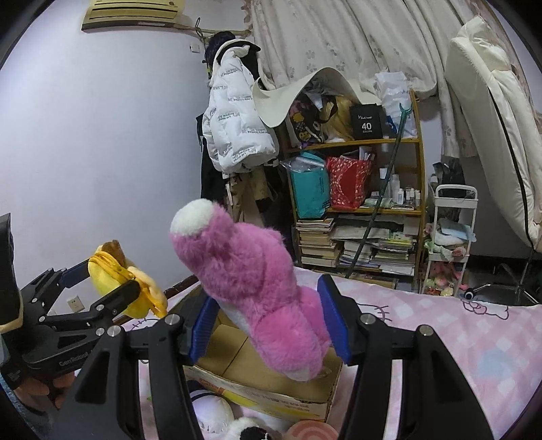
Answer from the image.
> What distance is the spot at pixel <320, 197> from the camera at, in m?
The spot at pixel <320, 197> sits about 0.987 m away.
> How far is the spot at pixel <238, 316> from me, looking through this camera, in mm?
It's 91 mm away.
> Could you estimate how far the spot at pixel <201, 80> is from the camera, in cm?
Estimated at 119.1 cm.
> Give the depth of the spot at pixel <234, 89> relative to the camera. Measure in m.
Approximately 0.831 m.
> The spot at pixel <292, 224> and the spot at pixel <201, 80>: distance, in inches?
About 47.9 in.
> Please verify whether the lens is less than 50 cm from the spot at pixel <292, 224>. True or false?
False
